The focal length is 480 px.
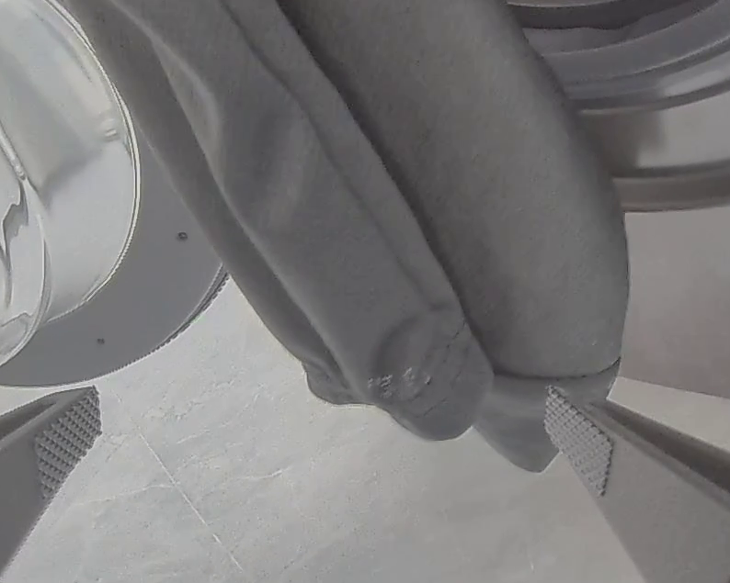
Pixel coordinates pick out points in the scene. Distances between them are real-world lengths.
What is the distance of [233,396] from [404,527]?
1.044 ft

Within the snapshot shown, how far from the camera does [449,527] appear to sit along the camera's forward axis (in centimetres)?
41.6

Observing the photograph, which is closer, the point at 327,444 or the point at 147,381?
the point at 327,444

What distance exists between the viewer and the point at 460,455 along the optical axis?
454mm

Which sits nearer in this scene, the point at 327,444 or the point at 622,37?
the point at 622,37

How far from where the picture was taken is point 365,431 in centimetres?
52.5

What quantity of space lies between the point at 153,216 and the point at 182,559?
1.391 feet

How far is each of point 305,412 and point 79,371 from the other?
0.899 feet

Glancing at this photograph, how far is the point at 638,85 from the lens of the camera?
0.597 feet

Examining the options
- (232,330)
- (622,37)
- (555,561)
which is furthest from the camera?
(232,330)

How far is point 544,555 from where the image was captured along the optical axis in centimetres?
36.0

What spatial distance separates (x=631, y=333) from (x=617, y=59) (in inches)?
8.73

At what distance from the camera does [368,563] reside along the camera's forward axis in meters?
0.427

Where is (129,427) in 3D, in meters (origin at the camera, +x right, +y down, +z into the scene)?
(-0.367, 0.234, 0.726)

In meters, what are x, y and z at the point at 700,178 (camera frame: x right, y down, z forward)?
(0.167, -0.046, 0.208)

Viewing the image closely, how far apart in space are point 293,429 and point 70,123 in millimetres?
426

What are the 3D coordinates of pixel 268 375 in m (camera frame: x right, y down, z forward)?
(-0.128, 0.117, 0.653)

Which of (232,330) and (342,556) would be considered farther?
(232,330)

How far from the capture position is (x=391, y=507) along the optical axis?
17.88 inches

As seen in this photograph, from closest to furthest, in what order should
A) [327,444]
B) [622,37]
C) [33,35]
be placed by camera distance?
[622,37] → [33,35] → [327,444]

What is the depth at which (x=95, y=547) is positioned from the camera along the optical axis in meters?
0.589

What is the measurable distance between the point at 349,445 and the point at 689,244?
387 mm

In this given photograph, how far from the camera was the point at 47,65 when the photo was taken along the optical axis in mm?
229
